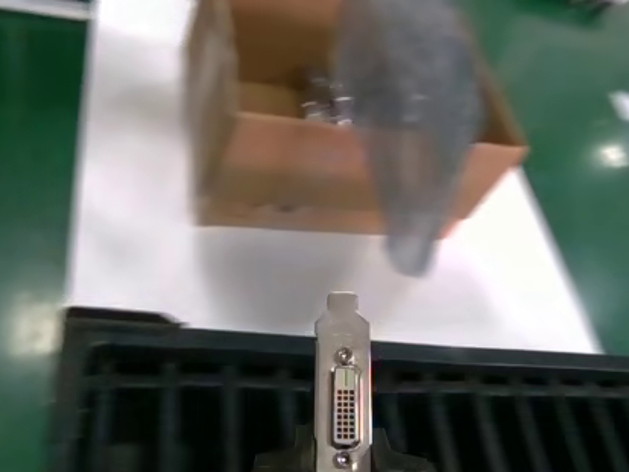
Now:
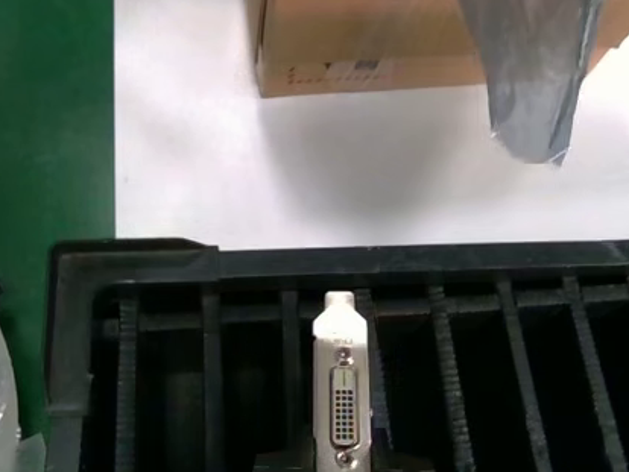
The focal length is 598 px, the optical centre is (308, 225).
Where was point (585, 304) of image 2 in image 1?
[439, 394]
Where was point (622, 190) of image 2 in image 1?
[472, 325]
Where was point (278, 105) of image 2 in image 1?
[212, 233]
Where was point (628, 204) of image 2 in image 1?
[476, 336]
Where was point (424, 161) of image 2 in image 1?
[324, 289]
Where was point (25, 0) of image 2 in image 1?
out of view
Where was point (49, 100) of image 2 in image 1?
out of view
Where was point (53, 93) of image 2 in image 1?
out of view
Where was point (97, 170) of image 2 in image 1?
out of view
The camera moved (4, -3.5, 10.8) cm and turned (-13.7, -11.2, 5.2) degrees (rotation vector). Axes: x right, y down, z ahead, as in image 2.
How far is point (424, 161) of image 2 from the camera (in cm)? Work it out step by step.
In image 1: (324, 289)
Lens distortion: small
Without the rotation = (324, 289) rotated by (13.7, 11.2, -5.2) degrees = (443, 138)
Shift in y = 138 - 161 = -23 px
Pixels from centre = 138 - 225 = -87 px
Depth = (focal length * move down - pixels from centre * move ahead) / shift = (598 * (-3.5) - (-87) * 10.8) / (-23) = (-2093 - (-939.6)) / (-23) = -1153.4 / (-23) = 50.1 cm
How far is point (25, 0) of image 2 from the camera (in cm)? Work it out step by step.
In image 1: out of view, so can't triangulate
Depth by eye: about 138.8 cm
